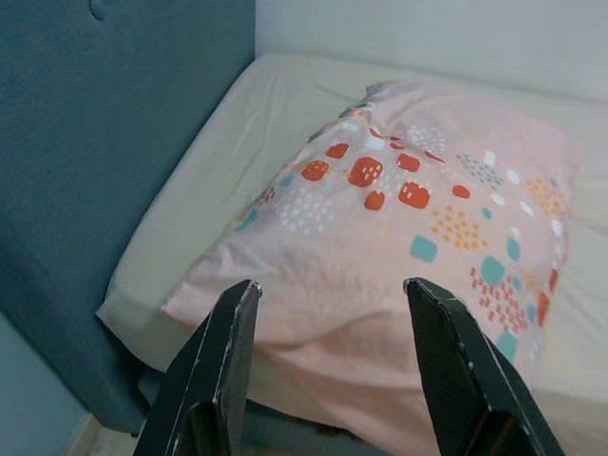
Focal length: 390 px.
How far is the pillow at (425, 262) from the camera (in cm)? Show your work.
True span ≈ 32.9 cm
Edges: (281, 171), (542, 336)
Span in pixels = √((542 - 281)² + (336 - 171)²) = 309 px
Distance = focal length × true span / span in pixels = 390 × 32.9 / 309 = 41.5 cm
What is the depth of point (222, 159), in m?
0.689
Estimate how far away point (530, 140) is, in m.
0.591
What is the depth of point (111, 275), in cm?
53.3
